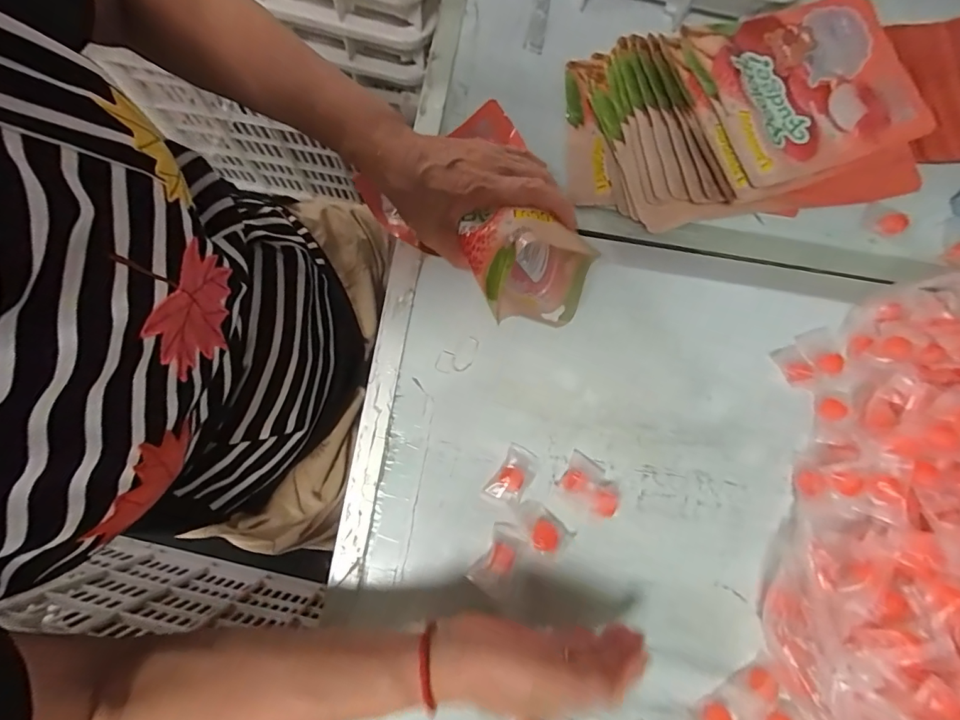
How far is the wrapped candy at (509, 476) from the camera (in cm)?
38.1
